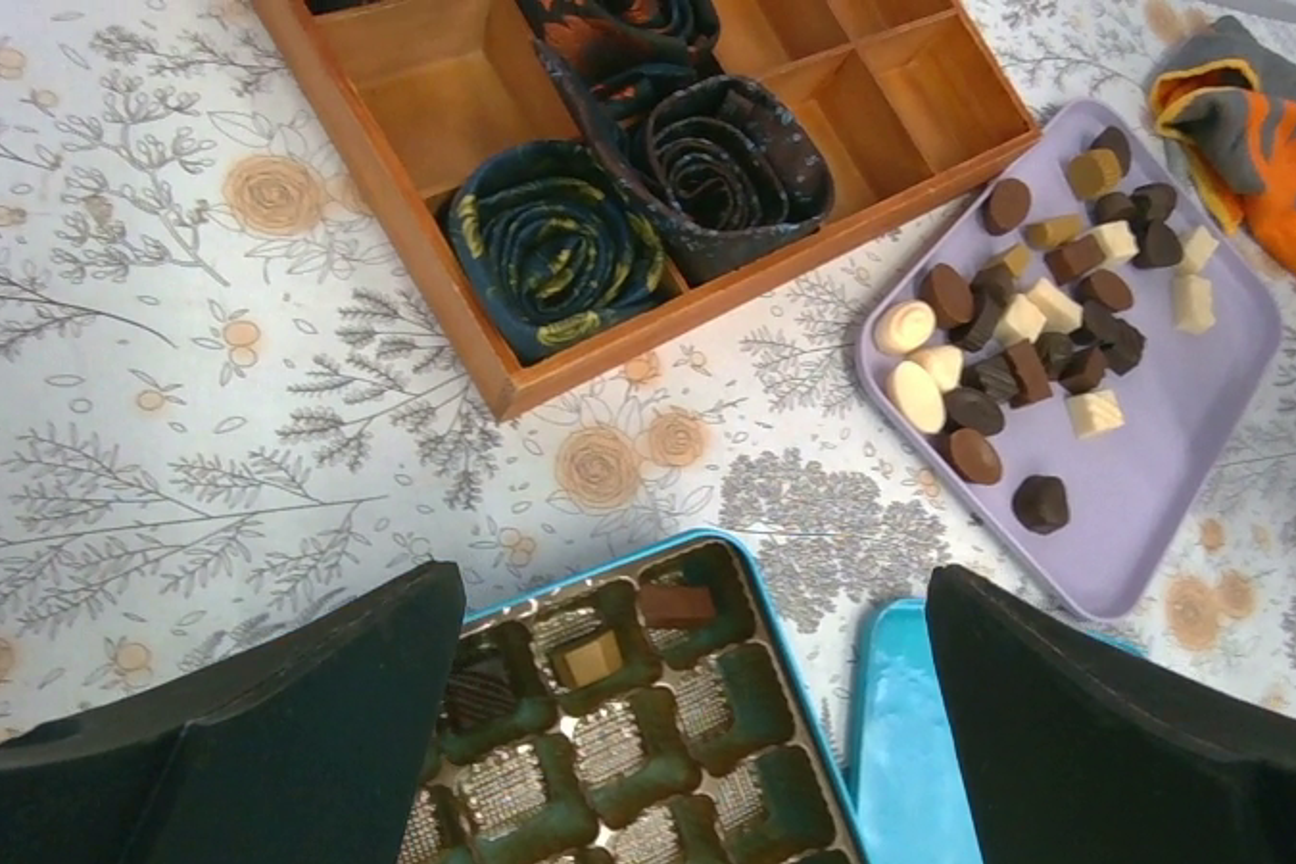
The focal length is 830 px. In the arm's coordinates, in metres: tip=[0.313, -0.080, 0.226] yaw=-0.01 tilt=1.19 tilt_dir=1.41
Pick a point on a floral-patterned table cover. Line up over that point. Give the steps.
Floral-patterned table cover: pixel (196, 440)
Spot straight below the gripper: (529, 647)
Offset right in the picture ≈ -0.128 m
Offset up in the picture ≈ 0.078 m
Picture right, in the arm's axes = (cos(yaw), sin(yaw)) = (cos(-0.01), sin(-0.01)) = (1.000, -0.010)
Picture up, in the arm's axes = (-sin(yaw), cos(yaw)) = (0.010, 1.000)
Move = offset right * picture right + offset up * picture up = -0.128 * (1.000, -0.010) + 0.078 * (0.010, 1.000) = (-0.127, 0.079) m
Goal = tip + move = (0.313, -0.080) + (-0.127, 0.079) = (0.186, -0.001) m
Length of the move = sqrt((-0.127)^2 + 0.079^2) = 0.150 m
Already lined up (within 0.02 m)? 0.150 >= 0.02, so no
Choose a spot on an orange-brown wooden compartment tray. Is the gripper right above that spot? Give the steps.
Orange-brown wooden compartment tray: pixel (417, 72)
Spot straight below the gripper: (529, 647)
Offset right in the picture ≈ -0.066 m
Offset up in the picture ≈ 0.263 m
Picture right, in the arm's axes = (cos(yaw), sin(yaw)) = (cos(-0.01), sin(-0.01)) = (1.000, -0.010)
Picture up, in the arm's axes = (-sin(yaw), cos(yaw)) = (0.010, 1.000)
Move = offset right * picture right + offset up * picture up = -0.066 * (1.000, -0.010) + 0.263 * (0.010, 1.000) = (-0.063, 0.264) m
Goal = tip + move = (0.313, -0.080) + (-0.063, 0.264) = (0.250, 0.184) m
Length of the move = sqrt((-0.063)^2 + 0.264^2) = 0.271 m
Lined up (within 0.02 m)? 0.271 >= 0.02, so no
